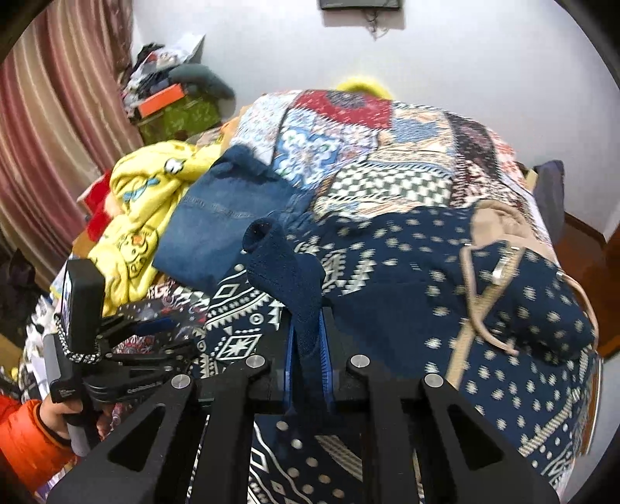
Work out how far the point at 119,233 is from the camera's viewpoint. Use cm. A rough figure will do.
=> 39 centimetres
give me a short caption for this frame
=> Gripper over clothes on a bed
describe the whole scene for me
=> A wrist or hand-held camera looks past dark gripper jaws at a bed strewn with clothes and colourful fabric. Someone in an orange sleeve holds a black device on the left. Behind the bed are a pale wall and a pile of assorted items.
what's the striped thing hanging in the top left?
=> a curtain
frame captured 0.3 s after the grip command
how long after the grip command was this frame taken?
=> It was taken 0.3 s after the grip command.
